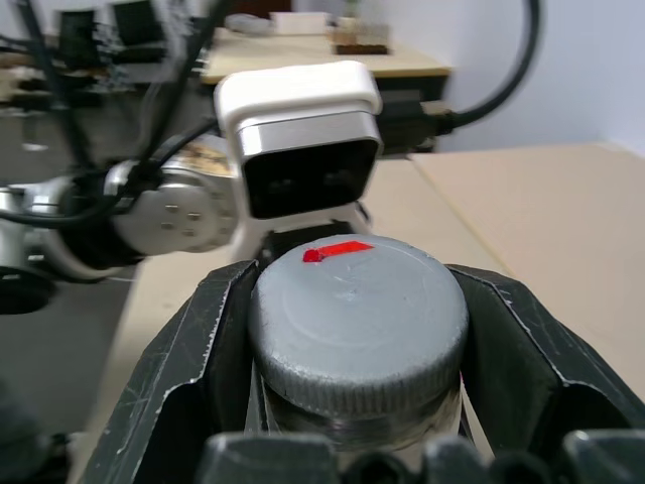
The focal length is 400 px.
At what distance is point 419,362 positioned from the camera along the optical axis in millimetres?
71

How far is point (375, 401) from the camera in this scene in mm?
69

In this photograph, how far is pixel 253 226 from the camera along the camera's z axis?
0.464 feet

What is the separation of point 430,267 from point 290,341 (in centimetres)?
3.8

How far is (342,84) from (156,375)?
0.092m

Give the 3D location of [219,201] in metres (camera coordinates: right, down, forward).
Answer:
(-0.052, -0.022, 0.212)

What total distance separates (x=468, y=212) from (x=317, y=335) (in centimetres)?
48.3

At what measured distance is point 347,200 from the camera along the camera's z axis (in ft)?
0.459

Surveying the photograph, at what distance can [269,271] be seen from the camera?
0.099 m

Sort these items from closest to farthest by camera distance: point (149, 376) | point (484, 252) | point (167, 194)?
point (149, 376) → point (167, 194) → point (484, 252)

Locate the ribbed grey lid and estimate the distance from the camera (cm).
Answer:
[359,312], 8.2 cm

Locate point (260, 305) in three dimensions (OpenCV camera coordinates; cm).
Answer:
(-1.2, 1.3, 8.5)

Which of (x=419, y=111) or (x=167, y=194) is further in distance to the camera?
(x=167, y=194)

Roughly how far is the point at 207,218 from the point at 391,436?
169 millimetres

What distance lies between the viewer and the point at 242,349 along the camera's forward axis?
0.078 m

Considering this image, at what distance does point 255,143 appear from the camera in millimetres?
108

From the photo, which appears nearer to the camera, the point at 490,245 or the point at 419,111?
the point at 419,111

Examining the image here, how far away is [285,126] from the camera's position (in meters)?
0.112
